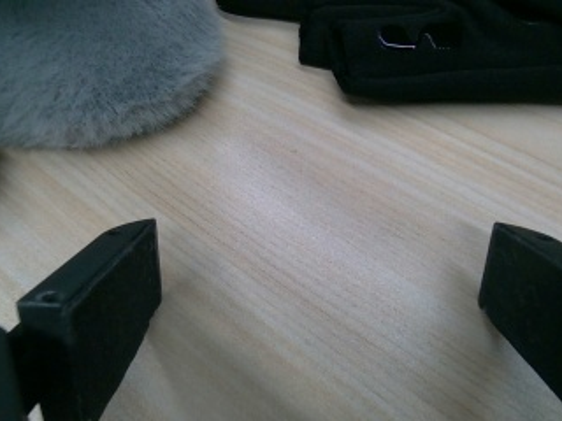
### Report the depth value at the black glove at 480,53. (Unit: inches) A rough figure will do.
approximately 5 in

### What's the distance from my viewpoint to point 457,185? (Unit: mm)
approximately 117 mm

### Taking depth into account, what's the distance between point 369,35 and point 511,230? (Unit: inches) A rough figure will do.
approximately 3 in

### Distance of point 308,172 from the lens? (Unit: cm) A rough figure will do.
approximately 12 cm

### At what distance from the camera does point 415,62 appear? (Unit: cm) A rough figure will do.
approximately 12 cm

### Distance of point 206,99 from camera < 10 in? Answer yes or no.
yes

